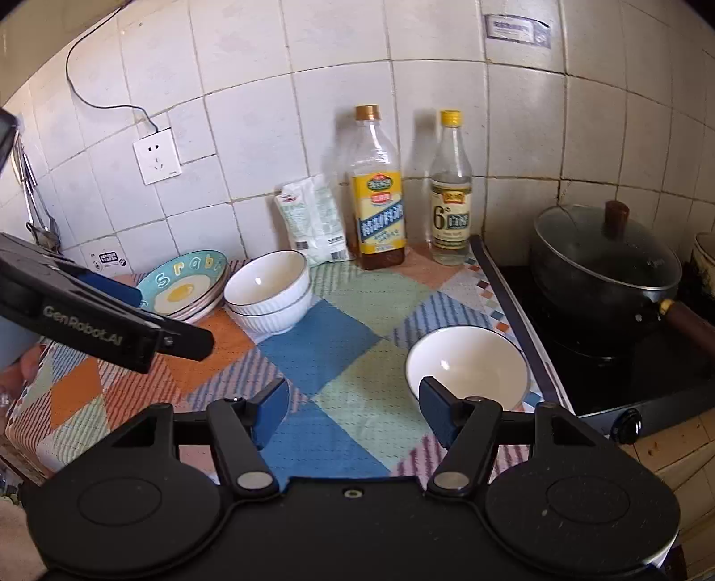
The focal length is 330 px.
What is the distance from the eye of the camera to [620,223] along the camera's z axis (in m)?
0.346

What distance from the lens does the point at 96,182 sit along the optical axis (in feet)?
1.666

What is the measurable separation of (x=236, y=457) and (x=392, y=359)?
1.101 ft

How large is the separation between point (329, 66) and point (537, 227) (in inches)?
15.58

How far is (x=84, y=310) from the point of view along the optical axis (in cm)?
9.0

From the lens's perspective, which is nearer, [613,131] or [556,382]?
[556,382]

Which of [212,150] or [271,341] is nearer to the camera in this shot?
[271,341]

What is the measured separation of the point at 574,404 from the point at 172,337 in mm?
438

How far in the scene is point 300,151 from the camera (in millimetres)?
501

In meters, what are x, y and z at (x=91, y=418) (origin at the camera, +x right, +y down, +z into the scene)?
(-0.377, 0.160, 0.353)

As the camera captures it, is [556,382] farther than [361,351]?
No

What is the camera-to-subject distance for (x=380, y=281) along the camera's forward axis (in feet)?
1.713

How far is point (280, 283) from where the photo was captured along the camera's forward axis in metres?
0.483

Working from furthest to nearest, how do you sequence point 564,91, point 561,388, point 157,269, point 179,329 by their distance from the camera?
point 157,269 → point 564,91 → point 561,388 → point 179,329

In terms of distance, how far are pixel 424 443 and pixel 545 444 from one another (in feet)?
0.835

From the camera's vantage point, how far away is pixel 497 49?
372mm

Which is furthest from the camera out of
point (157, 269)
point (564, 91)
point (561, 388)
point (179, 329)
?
point (157, 269)

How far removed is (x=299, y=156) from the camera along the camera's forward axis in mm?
507

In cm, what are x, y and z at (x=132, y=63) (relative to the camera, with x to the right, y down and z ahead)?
(-39.0, -43.1, 36.9)

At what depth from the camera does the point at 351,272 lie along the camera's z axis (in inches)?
21.69

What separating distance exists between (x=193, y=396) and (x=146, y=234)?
1.354 feet

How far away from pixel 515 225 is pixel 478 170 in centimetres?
13.4

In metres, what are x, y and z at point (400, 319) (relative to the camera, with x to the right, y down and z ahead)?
(0.064, 0.016, 0.446)
